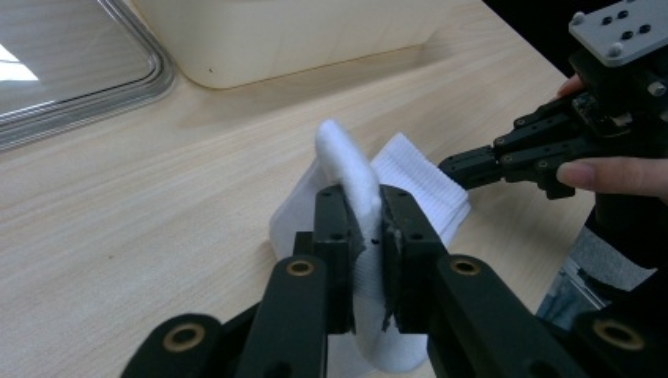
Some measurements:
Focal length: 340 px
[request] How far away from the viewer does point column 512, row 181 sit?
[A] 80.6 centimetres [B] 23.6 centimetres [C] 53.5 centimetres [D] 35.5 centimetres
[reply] B
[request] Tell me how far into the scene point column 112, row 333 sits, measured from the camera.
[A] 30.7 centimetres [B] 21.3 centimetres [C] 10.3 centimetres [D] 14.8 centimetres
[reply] D
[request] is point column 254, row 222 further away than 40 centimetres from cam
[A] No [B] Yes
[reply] A
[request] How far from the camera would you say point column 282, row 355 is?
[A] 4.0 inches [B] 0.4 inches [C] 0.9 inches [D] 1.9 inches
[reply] D
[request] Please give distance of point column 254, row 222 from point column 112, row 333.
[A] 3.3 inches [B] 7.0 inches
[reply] A
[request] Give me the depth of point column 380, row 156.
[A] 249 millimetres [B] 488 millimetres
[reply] A
